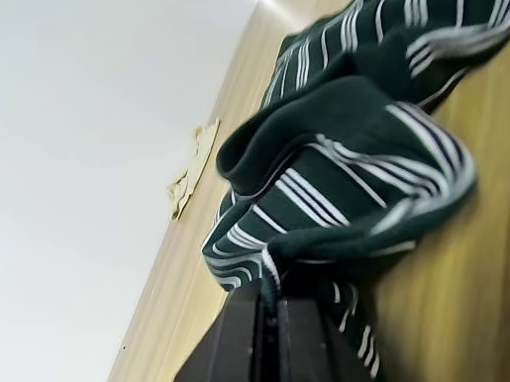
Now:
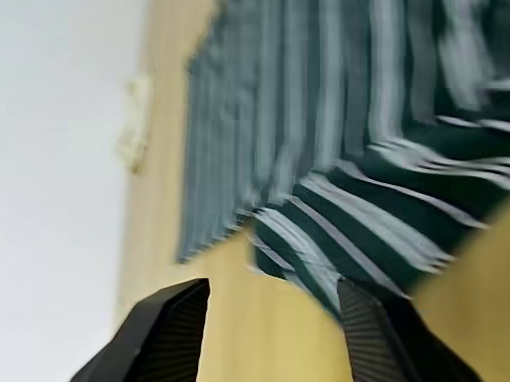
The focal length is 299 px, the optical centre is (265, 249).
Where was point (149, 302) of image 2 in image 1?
on the gripper
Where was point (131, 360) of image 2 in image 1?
on the gripper
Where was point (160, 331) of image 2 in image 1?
on the gripper
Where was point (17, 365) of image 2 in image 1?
out of view
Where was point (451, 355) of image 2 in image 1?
on the gripper
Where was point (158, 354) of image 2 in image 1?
on the gripper
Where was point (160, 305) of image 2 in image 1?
on the gripper
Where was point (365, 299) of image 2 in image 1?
on the gripper
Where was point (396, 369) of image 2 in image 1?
on the gripper
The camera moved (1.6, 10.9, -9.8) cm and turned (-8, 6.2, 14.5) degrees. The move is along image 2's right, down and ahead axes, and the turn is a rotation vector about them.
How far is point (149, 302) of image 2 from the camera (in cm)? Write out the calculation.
Same point in image 1: it moves with the camera, so can't triangulate
Depth ≈ 7.5 cm
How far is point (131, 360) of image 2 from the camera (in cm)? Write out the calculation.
Same point in image 1: it moves with the camera, so can't triangulate
Depth ≈ 5.8 cm
